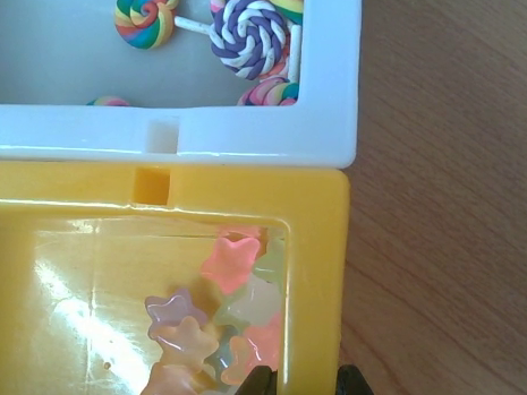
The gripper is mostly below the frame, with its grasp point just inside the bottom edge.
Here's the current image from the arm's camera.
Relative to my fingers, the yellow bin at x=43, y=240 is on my left.
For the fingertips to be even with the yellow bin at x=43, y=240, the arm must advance 0.07 m.
